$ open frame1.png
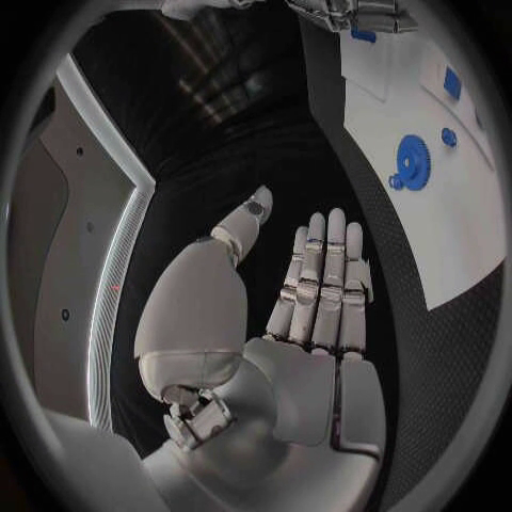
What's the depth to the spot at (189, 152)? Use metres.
1.244
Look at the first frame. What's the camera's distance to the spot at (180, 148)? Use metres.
1.196
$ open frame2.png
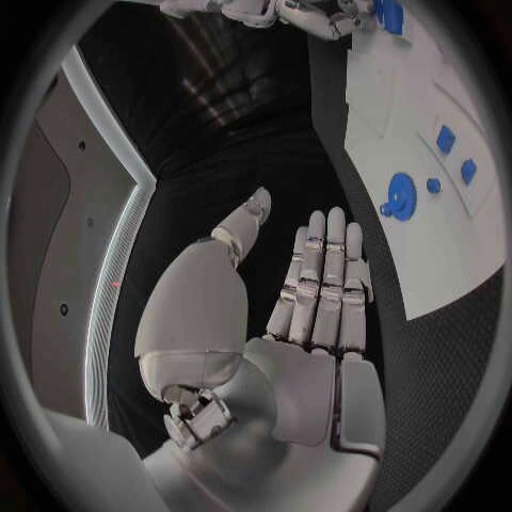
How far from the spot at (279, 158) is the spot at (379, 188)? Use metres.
0.882
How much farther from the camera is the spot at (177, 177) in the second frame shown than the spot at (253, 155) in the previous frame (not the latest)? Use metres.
0.317
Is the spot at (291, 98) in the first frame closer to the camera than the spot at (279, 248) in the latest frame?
Nope
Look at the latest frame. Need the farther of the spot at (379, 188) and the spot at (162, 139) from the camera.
spot at (162, 139)
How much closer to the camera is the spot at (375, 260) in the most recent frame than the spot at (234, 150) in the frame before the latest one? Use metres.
0.830
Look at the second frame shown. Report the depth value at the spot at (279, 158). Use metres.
0.935
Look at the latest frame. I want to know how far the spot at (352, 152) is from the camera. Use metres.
0.258
